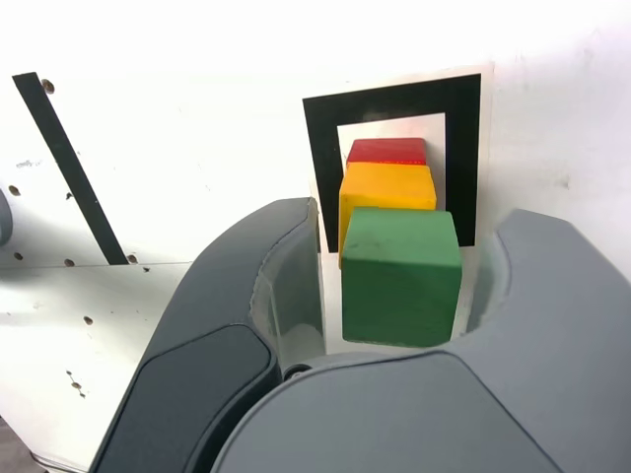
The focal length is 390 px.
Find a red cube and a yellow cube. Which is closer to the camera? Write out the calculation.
Red cube: pixel (385, 151), depth ≈ 20.7 cm
Yellow cube: pixel (385, 186), depth ≈ 16.8 cm
Depths: 16.8 < 20.7
Closer: yellow cube
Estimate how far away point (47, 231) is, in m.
0.315
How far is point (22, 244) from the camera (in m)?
0.329
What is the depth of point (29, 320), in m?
0.382
